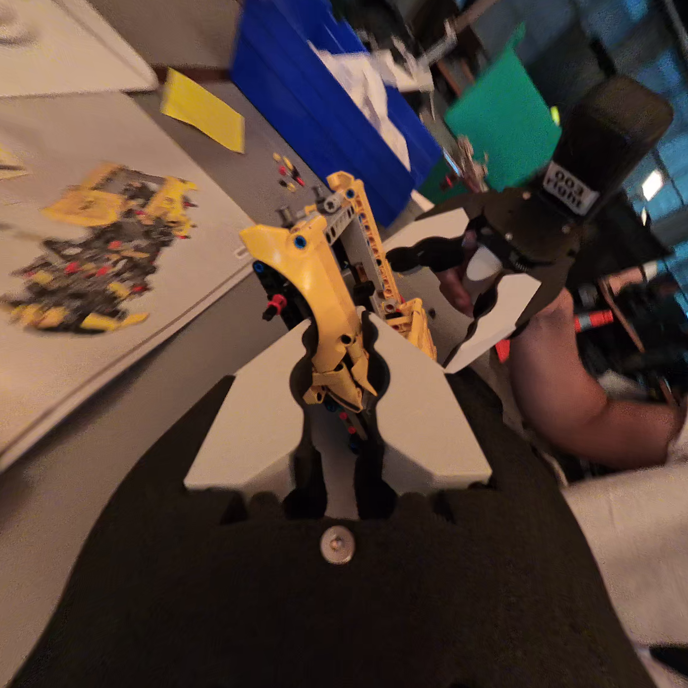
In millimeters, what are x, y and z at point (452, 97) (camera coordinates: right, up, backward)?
(829, 1891, -2215)

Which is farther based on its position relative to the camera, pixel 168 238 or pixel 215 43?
pixel 215 43

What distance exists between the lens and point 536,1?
461.6 centimetres

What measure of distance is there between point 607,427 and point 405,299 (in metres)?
0.307

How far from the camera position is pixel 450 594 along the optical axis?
0.044m

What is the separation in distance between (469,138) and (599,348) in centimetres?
336.7

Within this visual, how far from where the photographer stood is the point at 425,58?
1.137 meters

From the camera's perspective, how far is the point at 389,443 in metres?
0.072

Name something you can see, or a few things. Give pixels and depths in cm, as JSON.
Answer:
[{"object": "blue bin", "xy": [316, 93], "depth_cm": 34.3}, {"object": "yellow sheet", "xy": [201, 111], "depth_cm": 31.7}, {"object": "open instruction booklet", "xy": [93, 242], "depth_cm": 20.1}]

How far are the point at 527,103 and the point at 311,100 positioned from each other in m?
1.043

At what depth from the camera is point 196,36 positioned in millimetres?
370

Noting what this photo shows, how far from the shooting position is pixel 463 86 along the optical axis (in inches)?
85.09

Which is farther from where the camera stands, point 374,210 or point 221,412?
point 374,210

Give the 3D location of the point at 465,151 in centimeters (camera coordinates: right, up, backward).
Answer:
(43.3, 68.9, -103.0)

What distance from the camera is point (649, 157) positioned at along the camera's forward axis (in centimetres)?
446.6

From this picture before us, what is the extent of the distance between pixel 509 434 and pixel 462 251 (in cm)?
21.3

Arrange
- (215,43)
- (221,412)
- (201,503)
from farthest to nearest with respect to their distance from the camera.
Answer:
(215,43) → (221,412) → (201,503)

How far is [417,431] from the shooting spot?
7.5 centimetres
